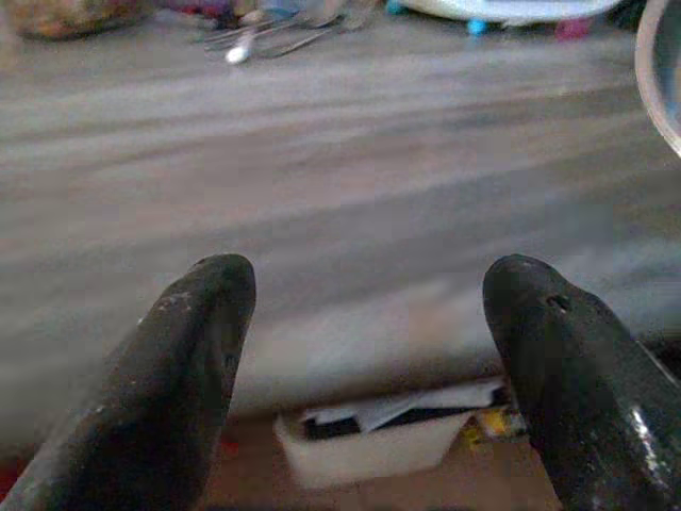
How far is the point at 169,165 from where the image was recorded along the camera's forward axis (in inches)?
8.34

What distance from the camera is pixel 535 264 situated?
0.303 ft

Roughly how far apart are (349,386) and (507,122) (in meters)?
0.19

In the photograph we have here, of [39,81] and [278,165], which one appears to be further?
[39,81]

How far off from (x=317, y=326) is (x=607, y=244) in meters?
0.12

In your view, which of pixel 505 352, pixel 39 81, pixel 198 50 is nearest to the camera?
pixel 505 352

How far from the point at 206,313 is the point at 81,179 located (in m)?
0.17

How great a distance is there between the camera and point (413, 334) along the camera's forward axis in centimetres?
13.7

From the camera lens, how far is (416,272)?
0.15 metres

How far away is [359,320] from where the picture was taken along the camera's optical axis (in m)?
0.14

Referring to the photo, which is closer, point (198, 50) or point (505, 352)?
point (505, 352)

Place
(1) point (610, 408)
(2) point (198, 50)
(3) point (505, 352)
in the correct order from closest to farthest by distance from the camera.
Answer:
(1) point (610, 408) → (3) point (505, 352) → (2) point (198, 50)

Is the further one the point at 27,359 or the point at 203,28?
the point at 203,28

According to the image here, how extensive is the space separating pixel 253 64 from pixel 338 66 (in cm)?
6.8

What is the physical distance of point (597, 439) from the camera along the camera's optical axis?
0.06 m

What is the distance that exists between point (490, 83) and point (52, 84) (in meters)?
0.31

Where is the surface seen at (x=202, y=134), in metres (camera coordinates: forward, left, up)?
(0.238, 0.077, 0.067)

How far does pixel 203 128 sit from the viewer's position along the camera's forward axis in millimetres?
244

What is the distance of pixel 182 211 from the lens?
0.18 metres

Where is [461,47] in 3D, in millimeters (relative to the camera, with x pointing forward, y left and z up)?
(399, -110, 195)

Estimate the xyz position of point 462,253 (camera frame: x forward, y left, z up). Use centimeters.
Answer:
(16.1, -4.5, 0.1)

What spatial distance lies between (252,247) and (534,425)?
0.12m

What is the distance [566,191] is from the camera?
195mm
